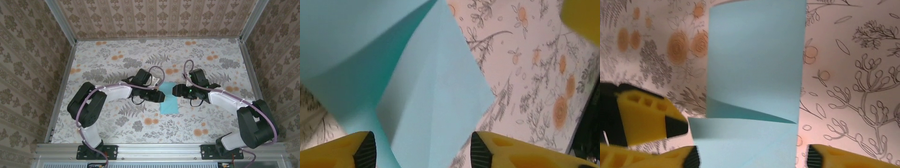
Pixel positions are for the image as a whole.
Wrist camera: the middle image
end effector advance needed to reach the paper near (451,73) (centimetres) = 7
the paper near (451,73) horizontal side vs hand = right
